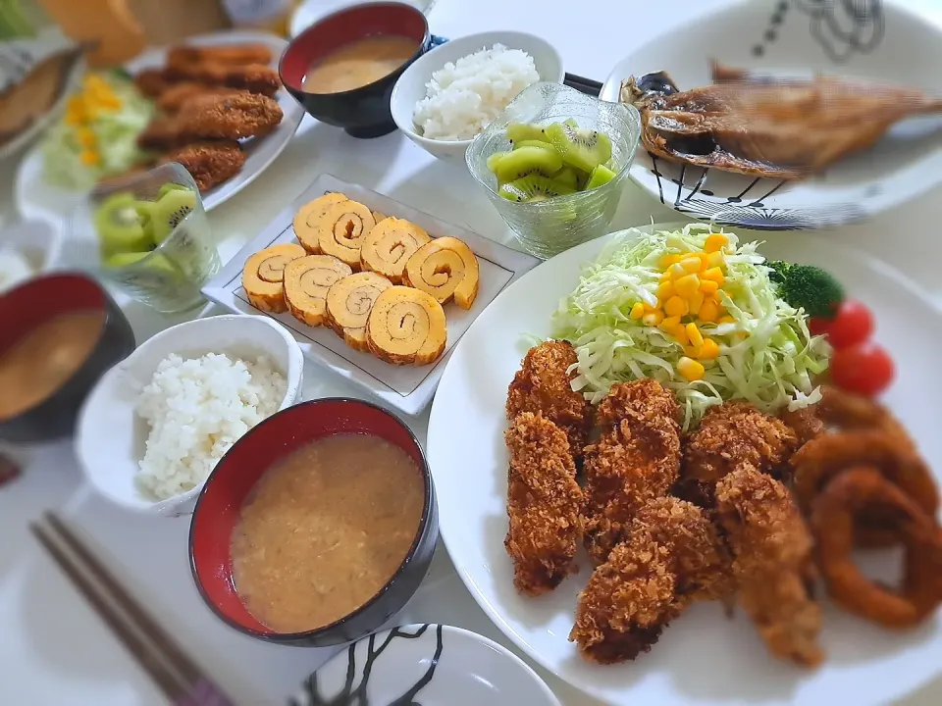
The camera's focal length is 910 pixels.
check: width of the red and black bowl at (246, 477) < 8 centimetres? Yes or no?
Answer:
No.
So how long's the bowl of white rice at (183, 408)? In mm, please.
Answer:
109 millimetres.
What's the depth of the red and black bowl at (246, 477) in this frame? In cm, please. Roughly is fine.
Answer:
41 centimetres.
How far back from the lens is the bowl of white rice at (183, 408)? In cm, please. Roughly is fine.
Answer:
39 centimetres.
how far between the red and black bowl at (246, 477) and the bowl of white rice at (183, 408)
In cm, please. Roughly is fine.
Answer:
4 centimetres.
